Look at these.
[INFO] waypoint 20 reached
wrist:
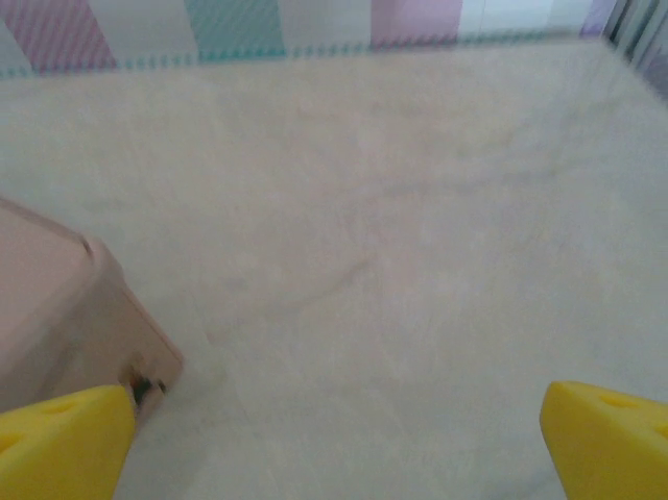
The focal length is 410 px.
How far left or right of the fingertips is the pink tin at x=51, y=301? Approximately 0.086 m to the left.
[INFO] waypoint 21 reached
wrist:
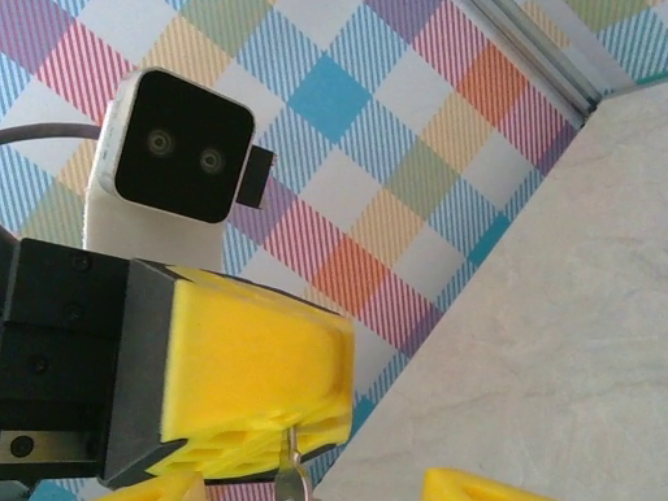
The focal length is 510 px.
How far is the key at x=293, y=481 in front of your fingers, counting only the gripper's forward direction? 0.016 m.
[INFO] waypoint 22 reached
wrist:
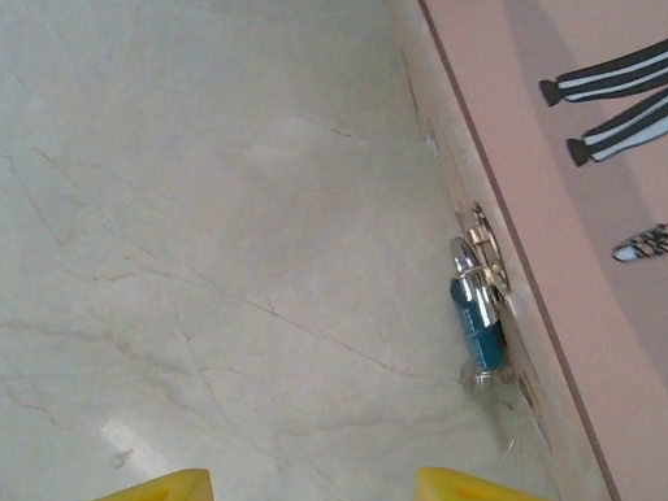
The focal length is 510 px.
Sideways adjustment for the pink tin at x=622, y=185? For the pink tin at x=622, y=185: 0.063 m to the right.
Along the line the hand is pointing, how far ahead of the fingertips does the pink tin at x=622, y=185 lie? Around 0.035 m to go.
